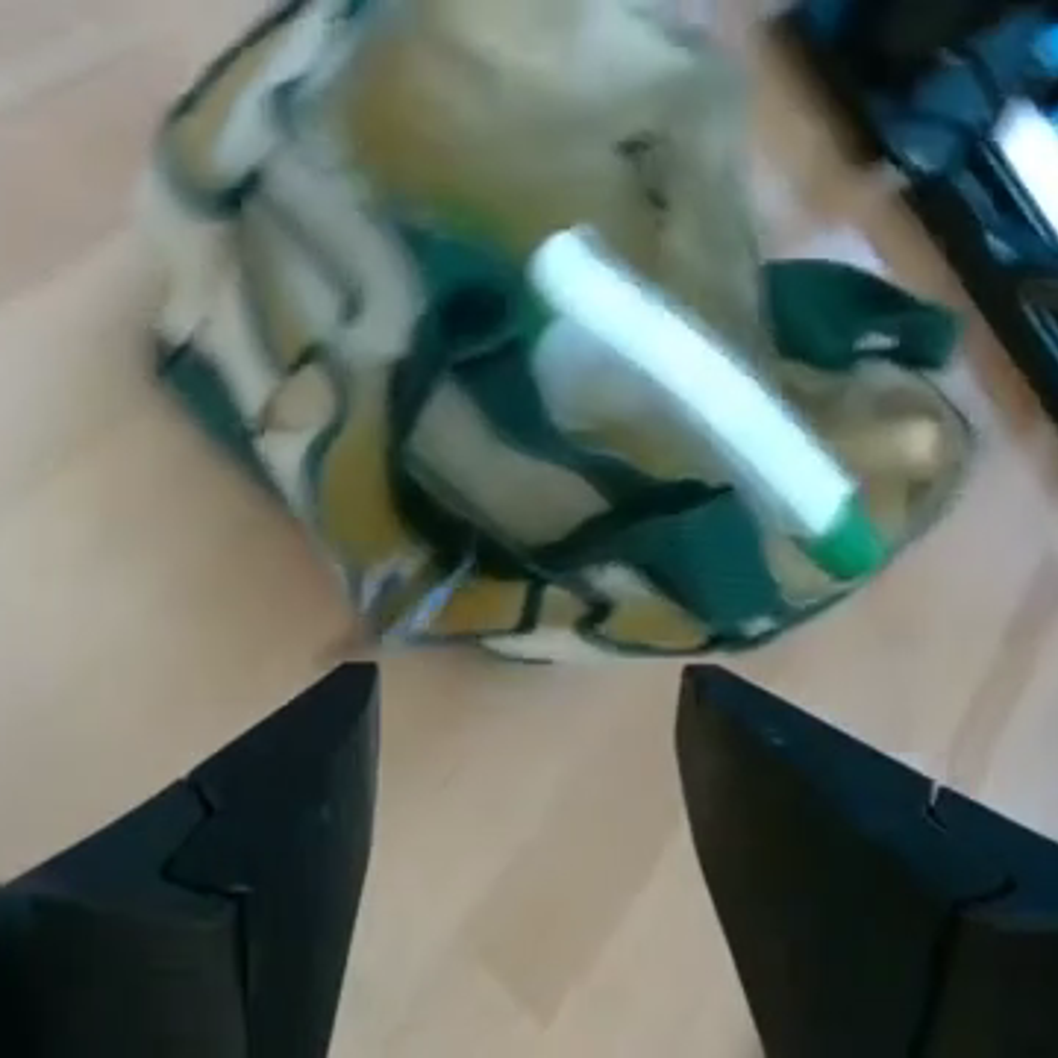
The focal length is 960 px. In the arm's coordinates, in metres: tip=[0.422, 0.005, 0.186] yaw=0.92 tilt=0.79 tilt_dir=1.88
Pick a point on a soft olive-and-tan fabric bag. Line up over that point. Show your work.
Soft olive-and-tan fabric bag: at (407, 133)
Where the gripper would land: (138, 761)
Gap right in the image ≈ 0.005 m
Gap up in the image ≈ 0.108 m
Image right, in the arm's axes = (cos(yaw), sin(yaw)) = (cos(0.92), sin(0.92)) = (0.606, 0.796)
Image up, in the arm's axes = (-sin(yaw), cos(yaw)) = (-0.796, 0.606)
Move = gap right × image right + gap up × image up = 0.005 × (0.606, 0.796) + 0.108 × (-0.796, 0.606) = (-0.083, 0.069) m
New position = tip + move = (0.422, 0.005) + (-0.083, 0.069) = (0.339, 0.074) m
Distance to move = √((-0.083)² + 0.069²) = 0.108 m
Already lined up (within 0.02 m)? 0.108 ≥ 0.02, so no
